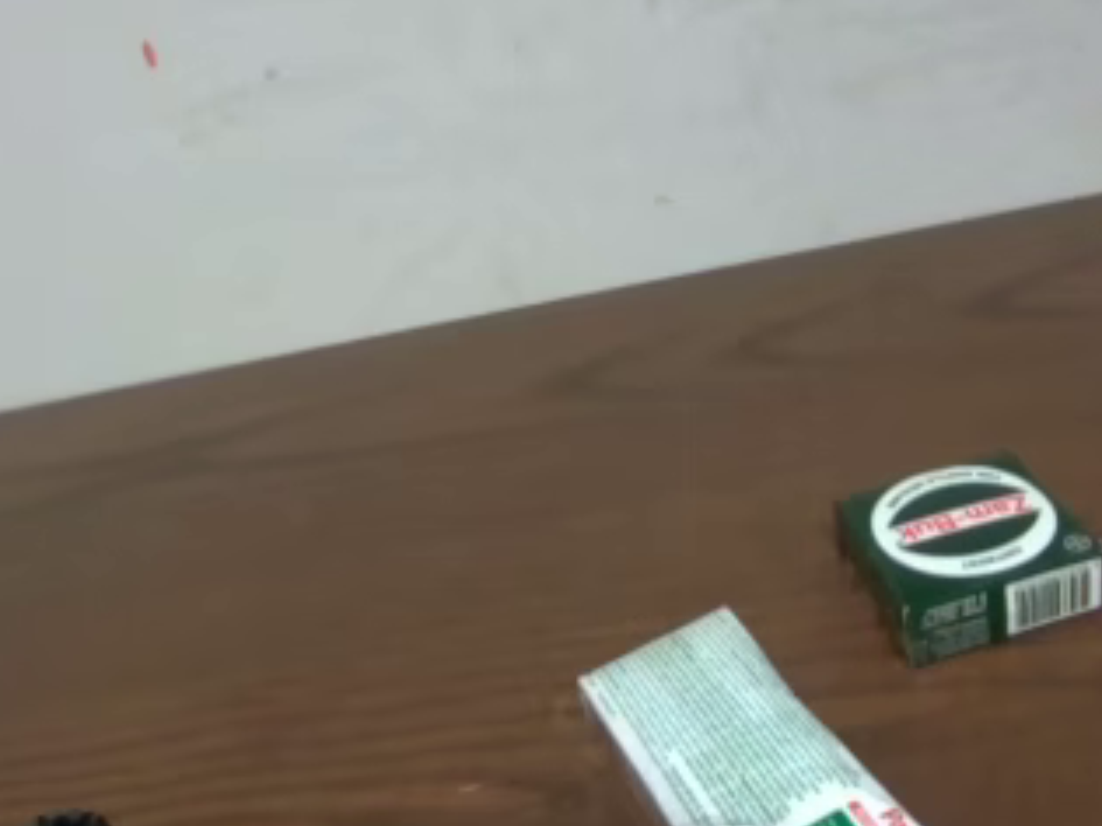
choose left or right: which way must the green Zam-Buk box seen at column 981, row 561 move to be horizontally centred in the image?
(1) right (2) left
Answer: 2
Can you confirm whether the green Zam-Buk box seen at column 981, row 561 is wider than 40 mm?
(1) No (2) Yes
Answer: 2
